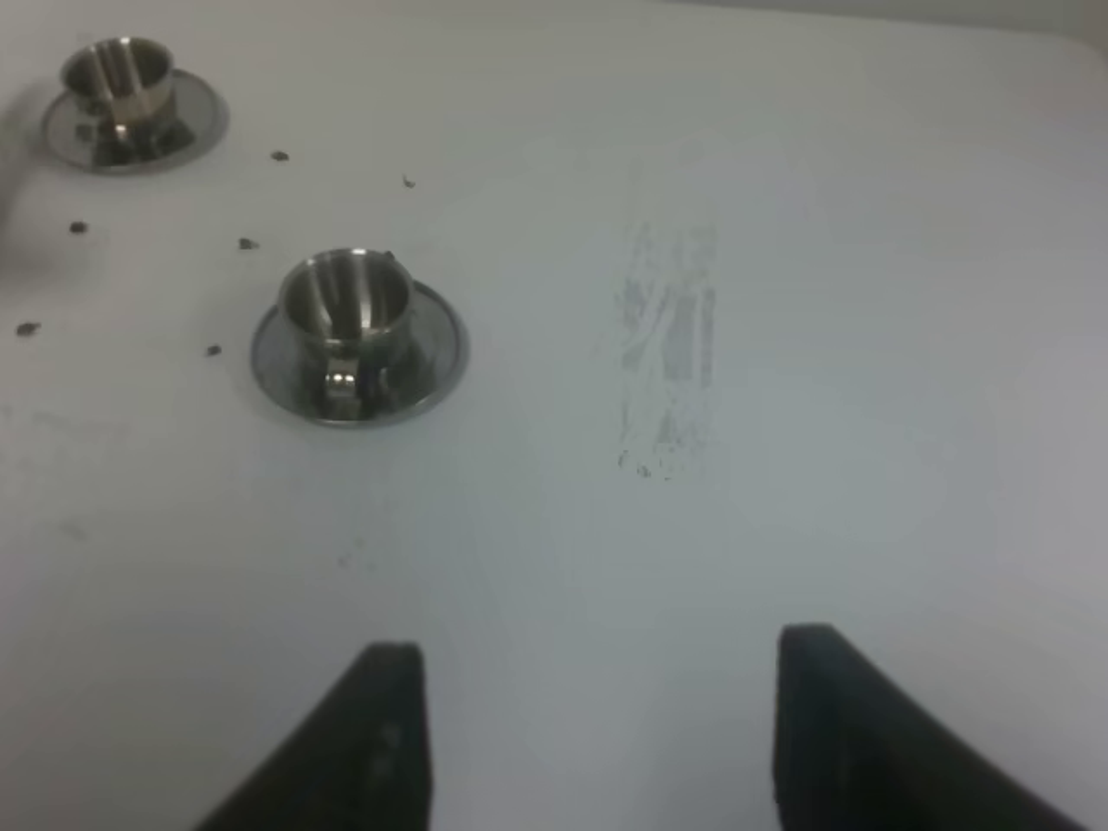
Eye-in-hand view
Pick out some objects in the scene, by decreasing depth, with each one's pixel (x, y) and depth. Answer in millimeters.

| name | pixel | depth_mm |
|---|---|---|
| metal saucer | [201, 115] | 573 |
| stainless steel cup | [123, 85] | 558 |
| metal saucer | [437, 357] | 465 |
| stainless steel cup | [348, 312] | 456 |

